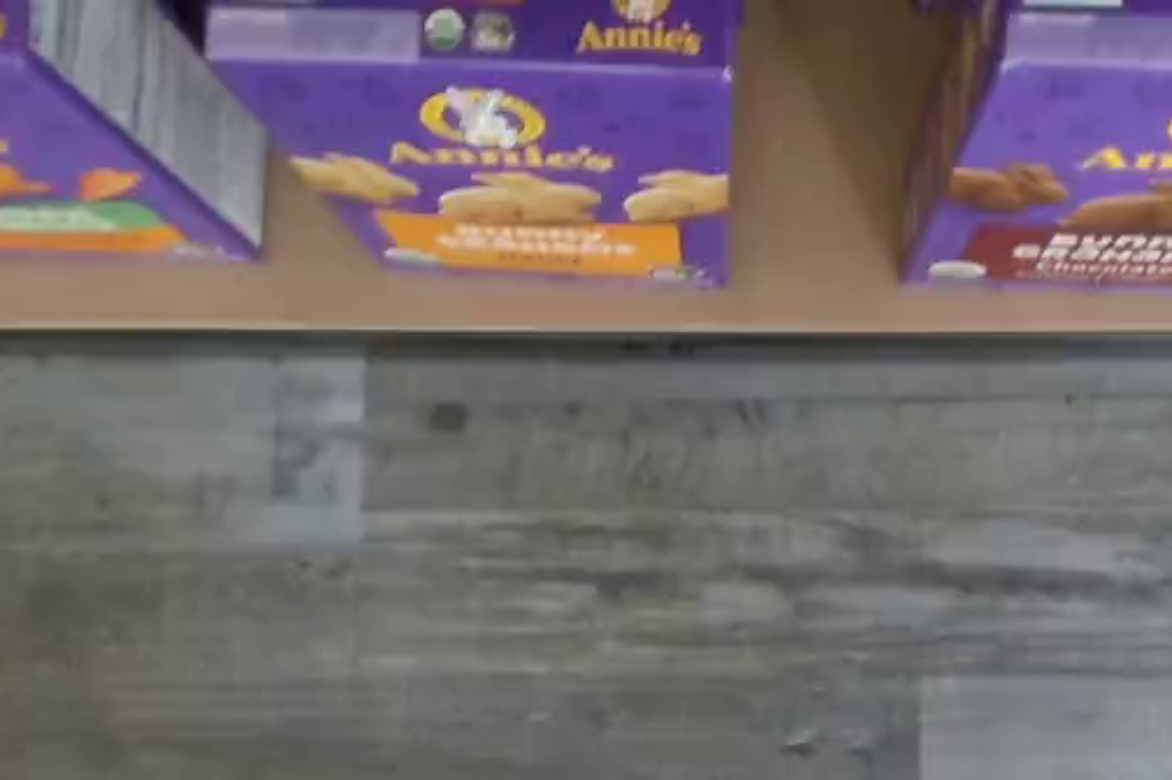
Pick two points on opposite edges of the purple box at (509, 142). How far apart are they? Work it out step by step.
Physical span ~ 13.3 cm
Edges: (281, 142), (729, 142)
Span in the image = 729 - 281 = 448 px
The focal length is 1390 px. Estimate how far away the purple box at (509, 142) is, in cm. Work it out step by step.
Distance from the camera = focal length * physical span / span in the image = 1390 * 13.3 / 448 = 41.3 cm
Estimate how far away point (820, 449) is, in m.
0.62
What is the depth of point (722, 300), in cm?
55.7
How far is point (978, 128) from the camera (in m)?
0.40
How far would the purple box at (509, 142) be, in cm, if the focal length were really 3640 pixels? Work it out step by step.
Distance from the camera = focal length * physical span / span in the image = 3640 * 13.3 / 448 = 108.1 cm
